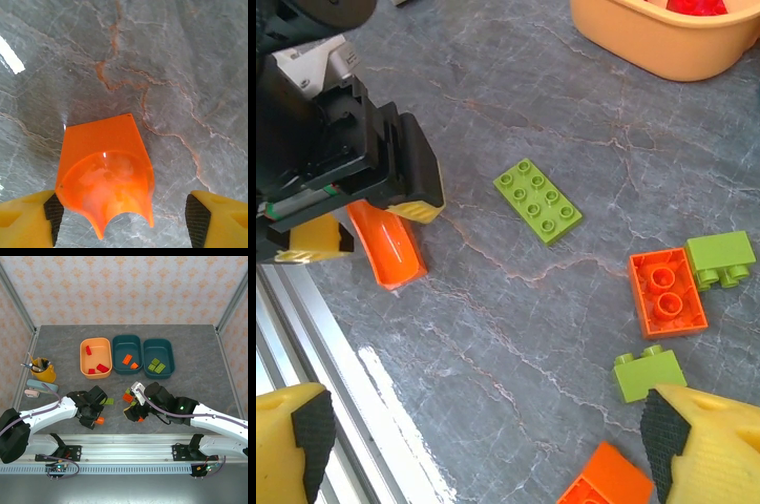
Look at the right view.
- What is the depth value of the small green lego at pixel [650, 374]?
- Depth: 21.5 cm.
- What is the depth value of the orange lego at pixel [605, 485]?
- Depth: 20.2 cm.
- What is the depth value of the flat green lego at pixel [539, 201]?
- Depth: 28.7 cm.
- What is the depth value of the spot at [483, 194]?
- Depth: 30.8 cm.
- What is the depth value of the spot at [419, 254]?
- Depth: 28.9 cm.
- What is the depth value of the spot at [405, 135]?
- Depth: 22.6 cm.
